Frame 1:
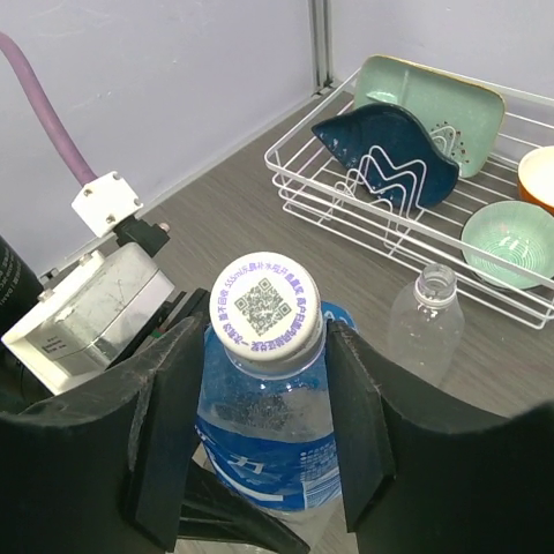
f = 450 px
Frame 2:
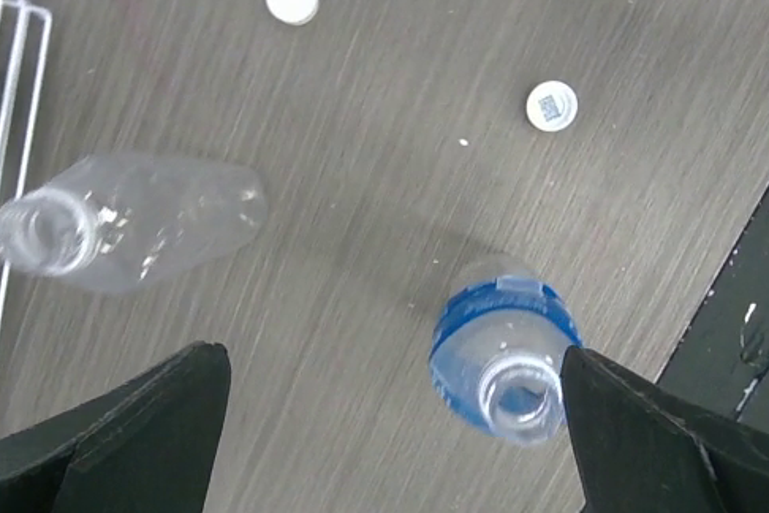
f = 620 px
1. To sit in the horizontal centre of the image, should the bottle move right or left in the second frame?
right
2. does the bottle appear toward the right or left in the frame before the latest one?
right
